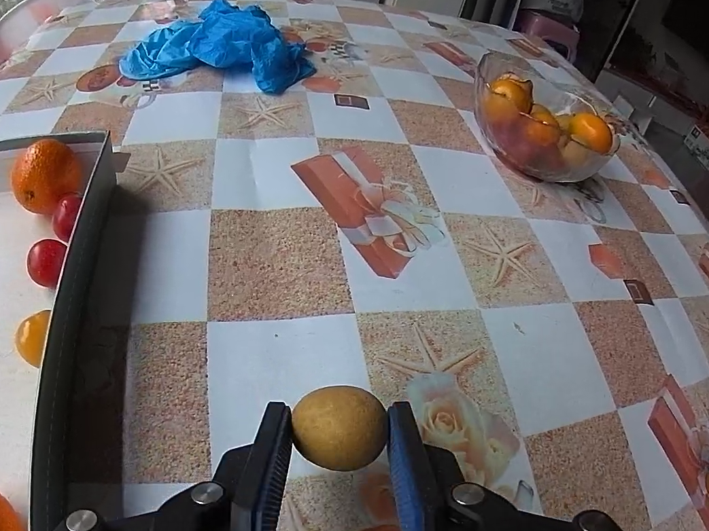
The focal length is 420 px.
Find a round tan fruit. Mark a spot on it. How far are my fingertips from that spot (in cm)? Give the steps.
Where the fingertips would meet: pixel (339, 416), depth ≈ 13.1 cm
Round tan fruit: pixel (340, 430), depth ≈ 10.6 cm
Forward = object depth - fingertip depth = 10.6 - 13.1 = -2.5 cm
Right of the fingertips ≈ 0.1 cm
Down from the fingertips ≈ -0.3 cm
Distance = √(forward² + right² + down²) = √((-2.5)² + 0.1² + (-0.3)²) = 2.5 cm
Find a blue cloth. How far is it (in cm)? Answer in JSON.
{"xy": [227, 34], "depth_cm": 26.7}
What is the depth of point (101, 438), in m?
0.131
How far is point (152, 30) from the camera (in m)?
0.331
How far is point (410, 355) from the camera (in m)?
0.173
